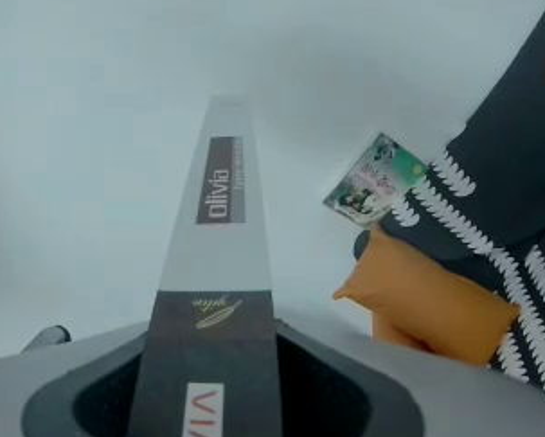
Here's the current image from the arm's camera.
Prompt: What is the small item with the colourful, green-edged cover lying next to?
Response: It is lying next to the dark fabric with white leaf-like patterns.

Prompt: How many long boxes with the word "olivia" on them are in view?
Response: One

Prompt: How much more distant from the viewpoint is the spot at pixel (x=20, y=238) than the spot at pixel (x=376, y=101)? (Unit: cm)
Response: Along the viewing axis, the spot at pixel (x=20, y=238) lies beyond the spot at pixel (x=376, y=101) by 56.7 cm.

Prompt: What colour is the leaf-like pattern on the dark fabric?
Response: White

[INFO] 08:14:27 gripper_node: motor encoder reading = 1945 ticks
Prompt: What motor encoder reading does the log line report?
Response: 1945 ticks

